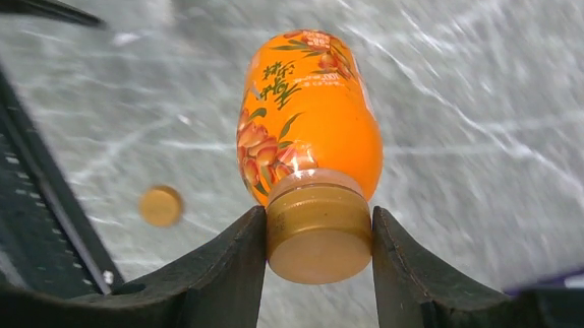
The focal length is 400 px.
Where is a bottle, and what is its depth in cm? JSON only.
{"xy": [308, 131], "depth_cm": 15.7}
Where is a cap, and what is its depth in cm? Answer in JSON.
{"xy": [317, 220], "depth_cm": 13.3}
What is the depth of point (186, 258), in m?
0.10
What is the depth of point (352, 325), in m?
0.44
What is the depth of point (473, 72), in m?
0.38
